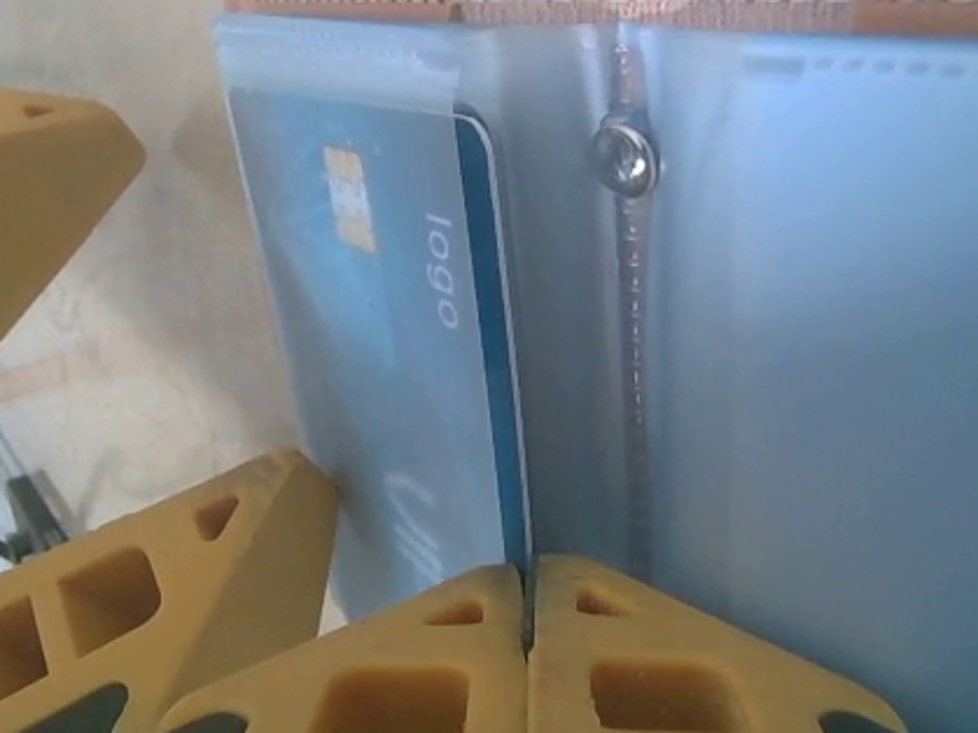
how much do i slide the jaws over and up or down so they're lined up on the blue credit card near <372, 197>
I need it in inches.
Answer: Slide 0.7 inches to the left and 1.5 inches up.
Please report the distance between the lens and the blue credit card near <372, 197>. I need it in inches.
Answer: About 3.6 inches from the camera.
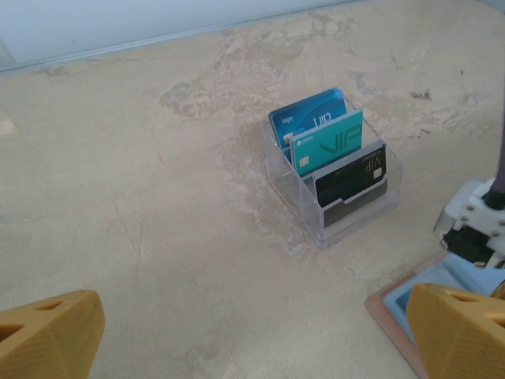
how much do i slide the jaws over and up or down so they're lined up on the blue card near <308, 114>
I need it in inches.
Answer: Slide 2.2 inches to the right and 0.1 inches up.
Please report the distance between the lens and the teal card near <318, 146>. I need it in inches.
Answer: About 11.7 inches from the camera.
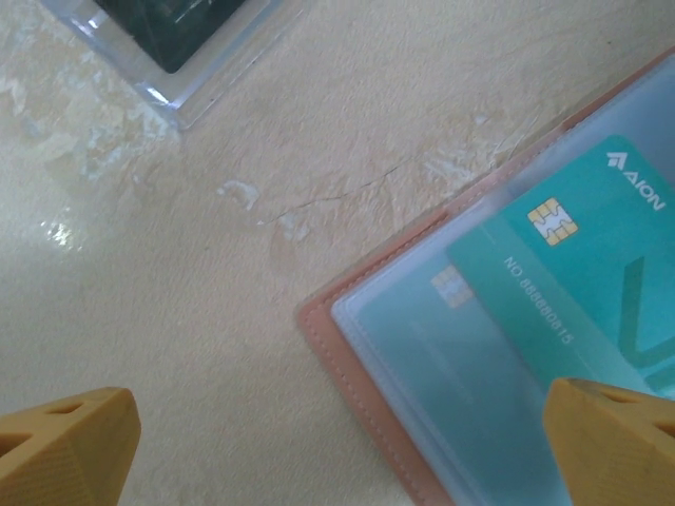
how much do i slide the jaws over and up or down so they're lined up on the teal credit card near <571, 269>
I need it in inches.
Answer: Slide 2.5 inches to the right and 0.8 inches up.
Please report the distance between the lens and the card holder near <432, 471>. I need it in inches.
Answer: About 4.7 inches from the camera.
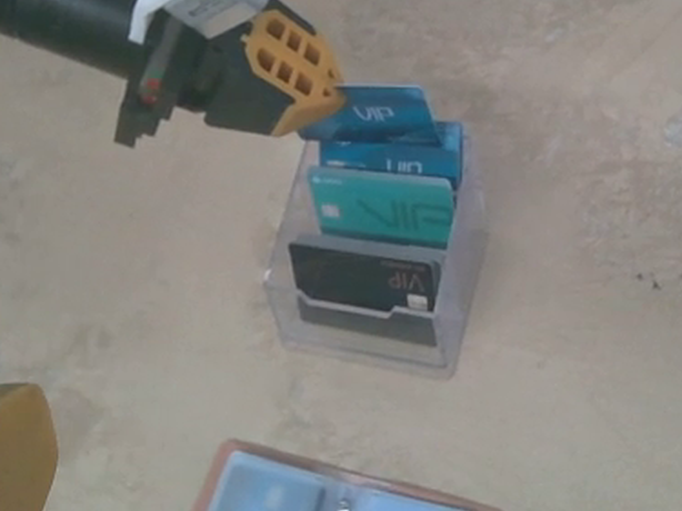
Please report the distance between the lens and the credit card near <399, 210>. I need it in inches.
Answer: About 15.7 inches from the camera.
